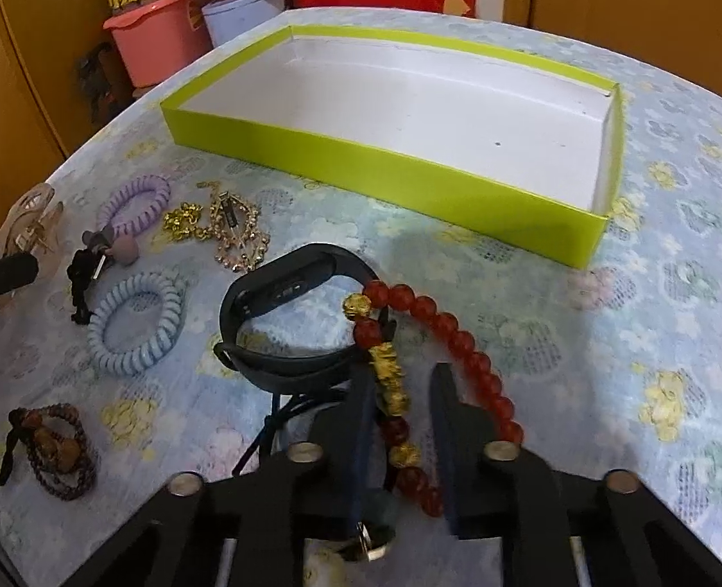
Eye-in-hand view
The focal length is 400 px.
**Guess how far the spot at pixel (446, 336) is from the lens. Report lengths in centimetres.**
14cm

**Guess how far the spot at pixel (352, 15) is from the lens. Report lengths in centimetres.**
39cm

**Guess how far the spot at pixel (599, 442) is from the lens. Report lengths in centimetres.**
11cm

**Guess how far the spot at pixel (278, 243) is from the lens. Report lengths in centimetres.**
18cm

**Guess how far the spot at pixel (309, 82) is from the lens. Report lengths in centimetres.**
27cm

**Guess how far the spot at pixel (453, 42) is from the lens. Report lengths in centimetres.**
24cm

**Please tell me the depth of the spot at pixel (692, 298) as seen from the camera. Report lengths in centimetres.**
14cm

